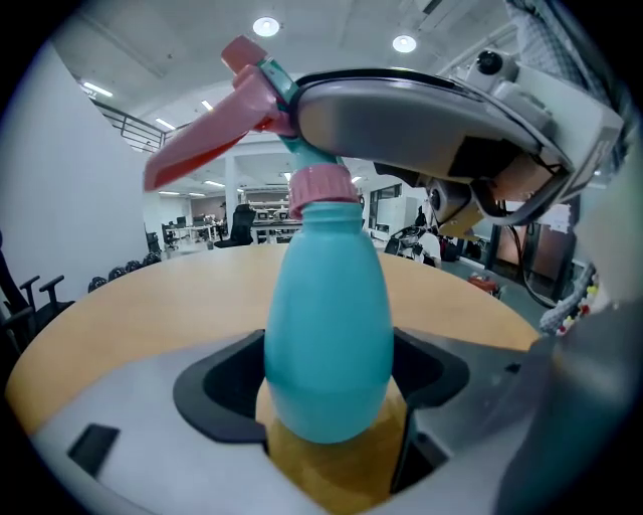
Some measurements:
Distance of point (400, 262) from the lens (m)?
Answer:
I'd say 0.476m.
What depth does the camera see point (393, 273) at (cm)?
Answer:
Estimated at 37.6cm.
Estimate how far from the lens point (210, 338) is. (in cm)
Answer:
Point (210, 338) sits about 14.3cm away.
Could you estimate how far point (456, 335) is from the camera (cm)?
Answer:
It's roughly 14.5cm from the lens.
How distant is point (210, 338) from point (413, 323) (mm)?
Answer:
Somewhere around 261mm.
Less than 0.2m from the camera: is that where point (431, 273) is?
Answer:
no
